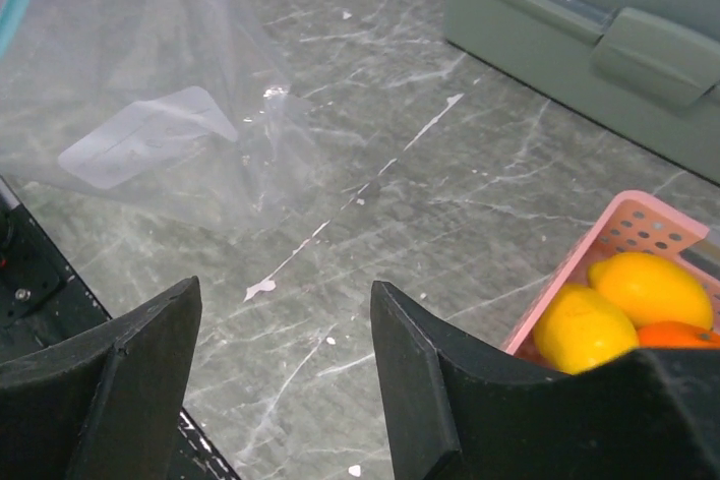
By how much, and which way, is the pink basket at <641, 225> off to the side of the gripper?
(1) right by 27.9 cm (2) left by 27.9 cm
(1) right by 27.9 cm
Along the direction of approach, how far does the pink basket at <641, 225> lie ahead of the tips?
(1) 32.8 cm (2) 15.2 cm
(2) 15.2 cm
